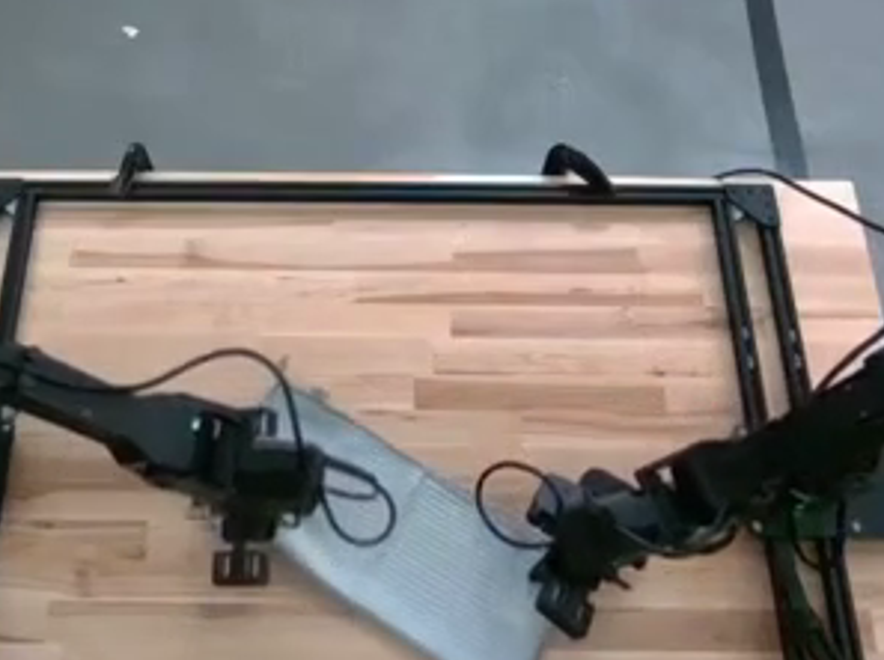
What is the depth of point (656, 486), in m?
0.829
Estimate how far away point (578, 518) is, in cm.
82.5
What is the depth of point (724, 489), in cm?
79.6
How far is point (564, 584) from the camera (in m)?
0.892
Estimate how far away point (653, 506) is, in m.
0.823
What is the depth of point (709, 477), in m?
0.805
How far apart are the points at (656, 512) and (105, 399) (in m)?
0.475
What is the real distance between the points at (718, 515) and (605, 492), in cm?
18.9
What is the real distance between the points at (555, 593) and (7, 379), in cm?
52.3
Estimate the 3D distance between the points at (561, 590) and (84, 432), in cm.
45.7
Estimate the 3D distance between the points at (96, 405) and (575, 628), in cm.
48.2
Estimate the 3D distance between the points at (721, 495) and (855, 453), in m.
0.168
